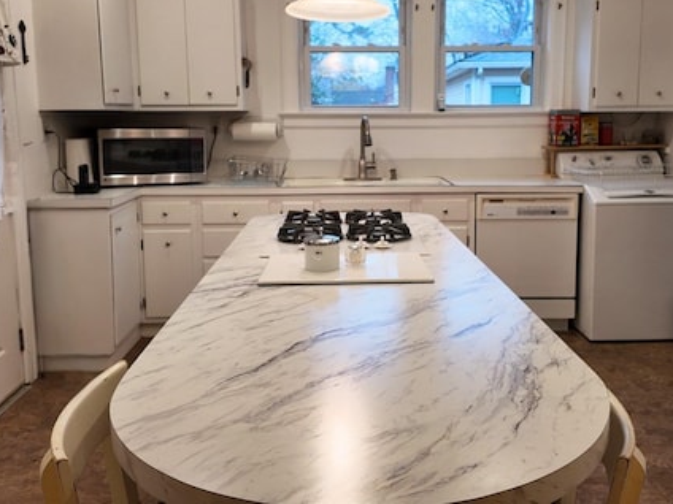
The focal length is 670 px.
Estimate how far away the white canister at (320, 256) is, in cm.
189.2
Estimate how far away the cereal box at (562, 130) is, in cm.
443.4
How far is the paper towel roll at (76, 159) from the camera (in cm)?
373.0
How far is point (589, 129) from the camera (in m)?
4.469
